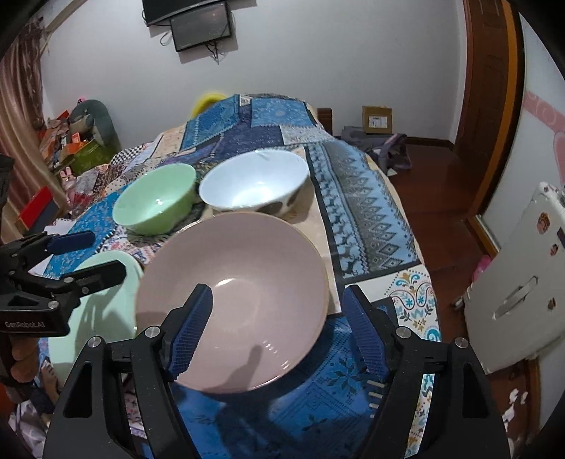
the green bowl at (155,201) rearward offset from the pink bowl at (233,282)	122 millimeters.
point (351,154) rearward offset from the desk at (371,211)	65 millimeters.
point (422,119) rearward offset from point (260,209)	1161 millimeters.
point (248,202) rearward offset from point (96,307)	114 millimeters.
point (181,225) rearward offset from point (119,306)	97 millimeters.
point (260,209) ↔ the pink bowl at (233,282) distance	82 millimeters.
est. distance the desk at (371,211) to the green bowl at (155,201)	334 millimeters.
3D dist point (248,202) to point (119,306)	220 millimeters.
